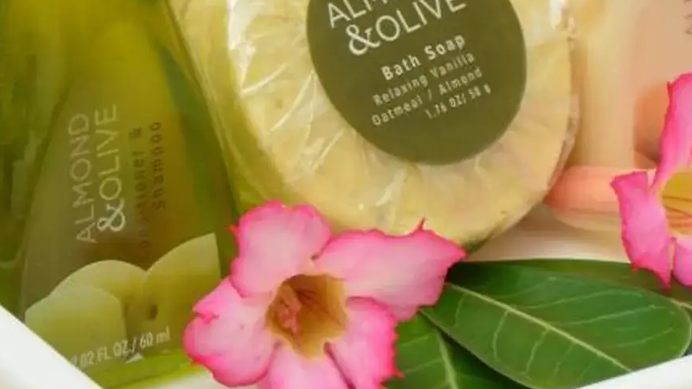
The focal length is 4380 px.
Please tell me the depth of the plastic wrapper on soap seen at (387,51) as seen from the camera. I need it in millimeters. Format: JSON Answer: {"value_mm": 664}
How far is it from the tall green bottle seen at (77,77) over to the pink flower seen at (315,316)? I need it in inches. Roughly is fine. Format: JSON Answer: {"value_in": 2}
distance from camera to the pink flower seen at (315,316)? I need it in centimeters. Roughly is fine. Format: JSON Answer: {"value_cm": 64}
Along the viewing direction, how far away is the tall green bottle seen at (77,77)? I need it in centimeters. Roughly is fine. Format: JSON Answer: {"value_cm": 65}
